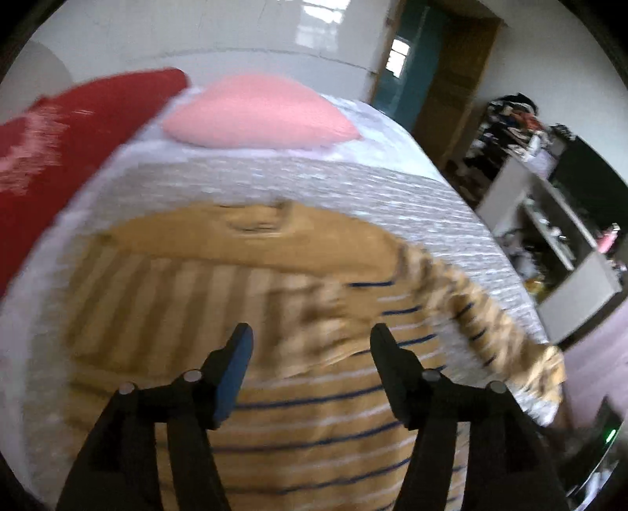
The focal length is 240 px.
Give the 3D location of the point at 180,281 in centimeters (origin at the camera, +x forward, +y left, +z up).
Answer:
(22.9, 13.9, -1.7)

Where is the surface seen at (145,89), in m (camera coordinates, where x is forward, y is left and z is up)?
(0.437, 0.483, 0.510)

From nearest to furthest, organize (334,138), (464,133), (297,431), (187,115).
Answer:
(297,431)
(187,115)
(334,138)
(464,133)

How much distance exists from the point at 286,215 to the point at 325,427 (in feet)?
0.83

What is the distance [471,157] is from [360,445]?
7.880ft

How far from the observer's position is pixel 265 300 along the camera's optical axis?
235 mm

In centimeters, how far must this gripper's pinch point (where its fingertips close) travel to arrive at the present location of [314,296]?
11.9

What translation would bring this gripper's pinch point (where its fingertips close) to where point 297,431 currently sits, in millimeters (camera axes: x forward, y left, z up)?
(32, 11, -100)

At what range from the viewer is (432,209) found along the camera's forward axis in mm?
444

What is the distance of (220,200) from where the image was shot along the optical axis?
0.34 m

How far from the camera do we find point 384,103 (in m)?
2.39

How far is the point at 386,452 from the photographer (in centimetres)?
15.8

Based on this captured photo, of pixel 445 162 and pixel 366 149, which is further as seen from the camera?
pixel 445 162

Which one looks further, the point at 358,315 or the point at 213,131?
the point at 213,131

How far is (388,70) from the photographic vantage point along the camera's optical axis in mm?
2038

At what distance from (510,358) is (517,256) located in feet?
4.59

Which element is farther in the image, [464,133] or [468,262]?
[464,133]

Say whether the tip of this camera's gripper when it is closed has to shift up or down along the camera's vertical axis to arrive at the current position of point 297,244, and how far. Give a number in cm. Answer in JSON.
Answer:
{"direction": "up", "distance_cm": 5.9}

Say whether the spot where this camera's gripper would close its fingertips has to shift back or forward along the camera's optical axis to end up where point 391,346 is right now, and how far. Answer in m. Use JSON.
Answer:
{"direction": "back", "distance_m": 0.035}

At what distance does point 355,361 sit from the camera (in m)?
0.21

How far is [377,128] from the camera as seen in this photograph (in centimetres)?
77.4

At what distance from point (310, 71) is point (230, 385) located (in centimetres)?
204.2

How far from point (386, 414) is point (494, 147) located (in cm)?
221.4

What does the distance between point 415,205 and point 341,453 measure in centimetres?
43.0

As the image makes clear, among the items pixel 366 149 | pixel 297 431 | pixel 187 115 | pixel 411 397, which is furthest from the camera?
pixel 366 149

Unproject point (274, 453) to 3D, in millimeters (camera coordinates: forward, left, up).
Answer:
(147, 29, -148)

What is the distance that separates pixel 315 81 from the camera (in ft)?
4.92
